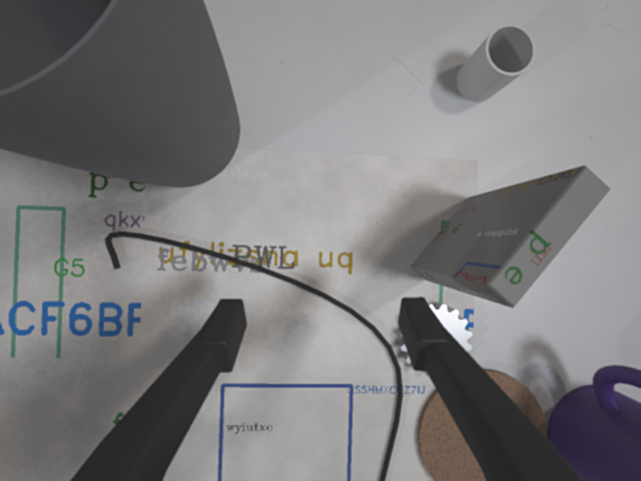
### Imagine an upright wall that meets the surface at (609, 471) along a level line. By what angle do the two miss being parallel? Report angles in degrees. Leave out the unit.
0

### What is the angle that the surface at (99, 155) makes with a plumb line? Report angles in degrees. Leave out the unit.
2

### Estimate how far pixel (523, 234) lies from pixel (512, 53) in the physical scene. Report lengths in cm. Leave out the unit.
14.1

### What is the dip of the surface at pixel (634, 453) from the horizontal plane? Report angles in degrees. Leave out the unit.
90

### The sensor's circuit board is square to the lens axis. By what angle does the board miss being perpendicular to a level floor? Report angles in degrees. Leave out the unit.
87

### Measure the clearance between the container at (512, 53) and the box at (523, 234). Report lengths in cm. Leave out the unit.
6.8

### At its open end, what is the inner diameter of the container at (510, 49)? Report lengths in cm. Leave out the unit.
2.8

